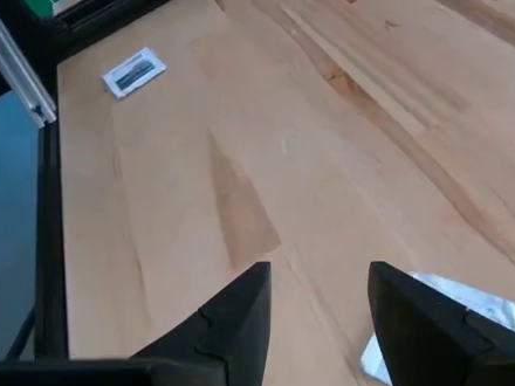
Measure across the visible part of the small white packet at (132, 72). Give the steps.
Physical size ~ 5.1 cm
Endpoints: (110, 88), (157, 57)
Size in pixels = sqrt((157 - 110)**2 + (88 - 57)**2) = 56 px
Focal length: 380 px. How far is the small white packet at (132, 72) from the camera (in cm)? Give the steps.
Depth = focal length * physical size / size in pixels = 380 * 5.1 / 56 = 34.6 cm
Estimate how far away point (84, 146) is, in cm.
31.0
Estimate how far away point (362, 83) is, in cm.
25.1
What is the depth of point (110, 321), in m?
0.210
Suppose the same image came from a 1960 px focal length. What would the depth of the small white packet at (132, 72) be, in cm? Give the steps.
Depth = focal length * physical size / size in pixels = 1960 * 5.1 / 56 = 178.5 cm
